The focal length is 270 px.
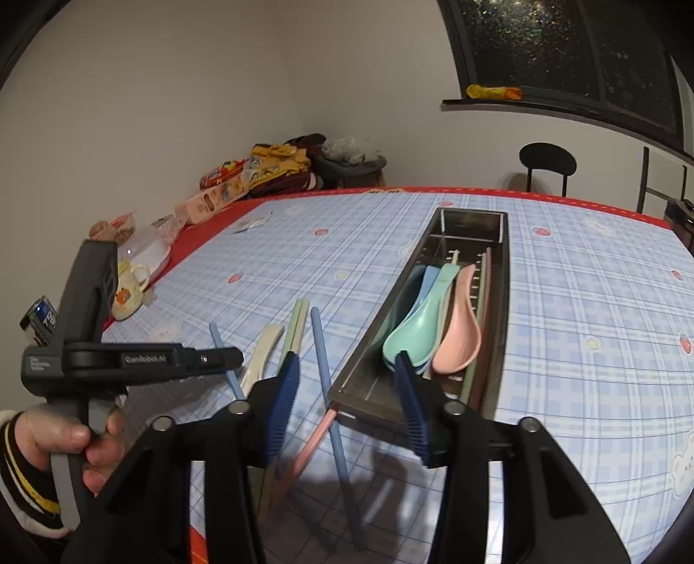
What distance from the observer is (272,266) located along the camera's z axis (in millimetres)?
389

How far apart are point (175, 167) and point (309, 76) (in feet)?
2.815

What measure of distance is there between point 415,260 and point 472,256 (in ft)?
0.333

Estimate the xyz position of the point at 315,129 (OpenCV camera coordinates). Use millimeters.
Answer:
(-161, -850, 1247)

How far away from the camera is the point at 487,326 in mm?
212

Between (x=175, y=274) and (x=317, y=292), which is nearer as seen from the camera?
(x=317, y=292)

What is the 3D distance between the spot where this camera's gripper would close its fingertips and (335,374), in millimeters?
90

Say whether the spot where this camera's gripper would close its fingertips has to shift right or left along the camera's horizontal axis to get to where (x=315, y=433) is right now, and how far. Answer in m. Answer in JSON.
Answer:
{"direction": "left", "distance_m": 0.021}

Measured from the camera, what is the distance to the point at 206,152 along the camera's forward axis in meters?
0.831

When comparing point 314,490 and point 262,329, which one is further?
point 262,329

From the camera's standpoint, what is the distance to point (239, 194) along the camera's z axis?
85.3 centimetres

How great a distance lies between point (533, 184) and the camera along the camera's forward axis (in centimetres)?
90.3

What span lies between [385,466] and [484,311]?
0.156m

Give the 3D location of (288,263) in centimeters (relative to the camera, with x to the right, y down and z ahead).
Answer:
(-8.2, -3.5, 37.9)

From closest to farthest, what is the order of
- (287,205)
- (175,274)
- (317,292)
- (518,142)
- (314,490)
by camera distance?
(314,490)
(317,292)
(175,274)
(287,205)
(518,142)

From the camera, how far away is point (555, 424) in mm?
123

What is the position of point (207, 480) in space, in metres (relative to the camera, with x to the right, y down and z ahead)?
(-0.033, 0.045, 0.044)

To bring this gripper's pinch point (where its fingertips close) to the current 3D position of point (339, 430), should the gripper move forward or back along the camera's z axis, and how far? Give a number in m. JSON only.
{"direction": "forward", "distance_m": 0.040}

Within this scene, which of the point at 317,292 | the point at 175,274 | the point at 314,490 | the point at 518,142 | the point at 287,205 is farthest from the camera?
the point at 518,142

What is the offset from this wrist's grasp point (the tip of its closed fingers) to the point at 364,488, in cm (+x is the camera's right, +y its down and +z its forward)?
(1.1, 8.7, 0.2)

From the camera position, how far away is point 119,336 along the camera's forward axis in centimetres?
33.9

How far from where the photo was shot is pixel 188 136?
743 millimetres

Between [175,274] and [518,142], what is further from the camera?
[518,142]

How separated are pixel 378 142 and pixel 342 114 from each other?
0.240 meters

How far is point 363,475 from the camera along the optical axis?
139 mm

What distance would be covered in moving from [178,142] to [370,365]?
100.5 cm

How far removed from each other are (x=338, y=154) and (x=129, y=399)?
1.099 metres
